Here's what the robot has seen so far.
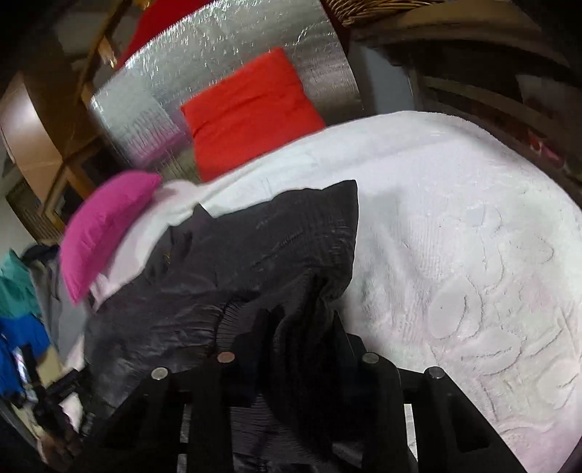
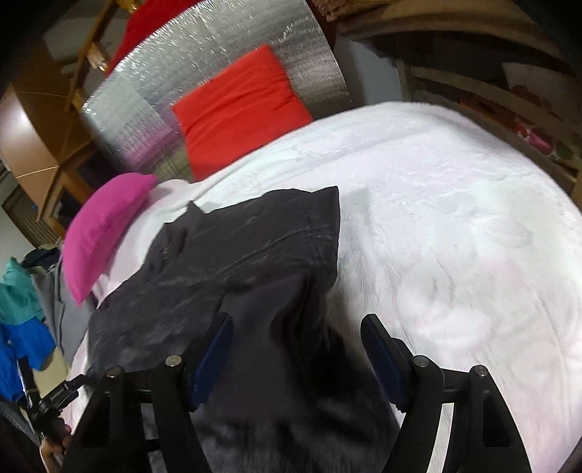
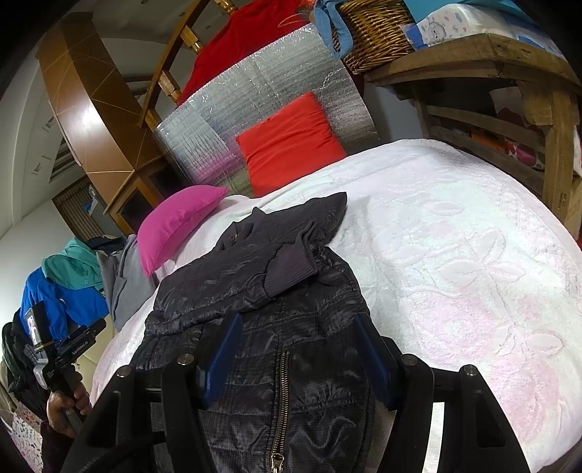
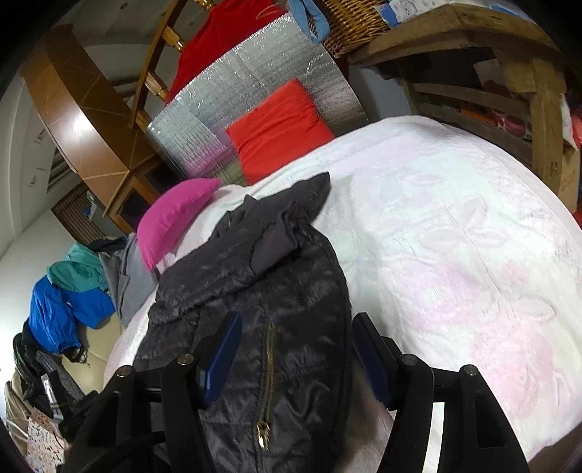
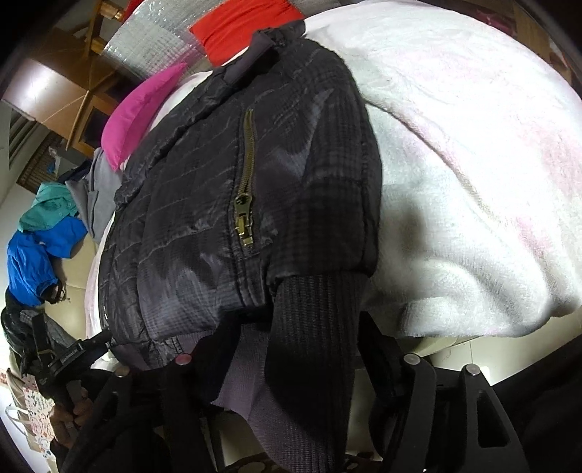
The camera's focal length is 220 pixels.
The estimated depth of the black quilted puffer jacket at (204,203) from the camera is 155 mm.
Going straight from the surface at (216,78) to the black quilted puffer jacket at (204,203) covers 209 mm.
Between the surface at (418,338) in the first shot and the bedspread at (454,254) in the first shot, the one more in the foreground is the surface at (418,338) in the first shot.
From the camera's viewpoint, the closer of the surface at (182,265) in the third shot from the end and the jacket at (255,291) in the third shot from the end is the jacket at (255,291) in the third shot from the end.
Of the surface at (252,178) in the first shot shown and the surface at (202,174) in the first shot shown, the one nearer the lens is the surface at (252,178) in the first shot shown.
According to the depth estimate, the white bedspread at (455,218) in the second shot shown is 178 mm from the camera.
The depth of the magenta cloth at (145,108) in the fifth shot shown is 465 mm.
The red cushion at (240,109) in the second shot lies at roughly 540 mm from the camera.
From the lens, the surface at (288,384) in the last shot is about 70 mm away.
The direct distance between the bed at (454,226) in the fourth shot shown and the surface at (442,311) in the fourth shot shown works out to 111 mm.
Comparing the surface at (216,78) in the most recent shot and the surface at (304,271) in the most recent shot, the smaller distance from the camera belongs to the surface at (304,271) in the most recent shot.
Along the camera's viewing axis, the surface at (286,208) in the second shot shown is 233 mm out.
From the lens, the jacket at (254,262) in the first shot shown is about 201 mm away.
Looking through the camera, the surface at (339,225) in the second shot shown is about 201 mm away.
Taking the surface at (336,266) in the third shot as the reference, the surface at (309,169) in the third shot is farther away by 510 mm.
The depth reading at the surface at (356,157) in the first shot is 325 mm.
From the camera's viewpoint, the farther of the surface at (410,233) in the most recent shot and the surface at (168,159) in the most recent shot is the surface at (168,159) in the most recent shot.
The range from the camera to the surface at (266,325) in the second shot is 132 mm.
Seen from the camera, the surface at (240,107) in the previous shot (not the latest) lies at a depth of 858 mm.
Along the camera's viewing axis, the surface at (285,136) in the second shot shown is 488 mm out.
